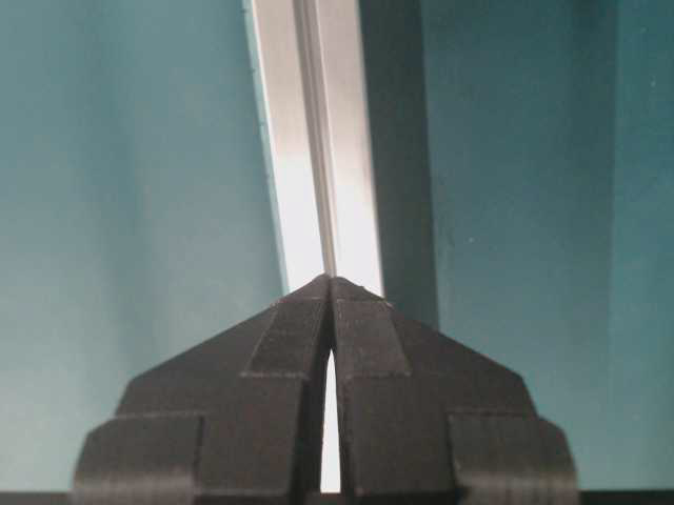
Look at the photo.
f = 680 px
the camera and the point at (534, 371) less than 0.4 meters apart? Yes or no?
Yes.
How far away from the viewer does the point at (222, 165) sit? Report lengths in m.
0.258
From the camera, how far is the point at (443, 260)? Report lengths in m.
0.265
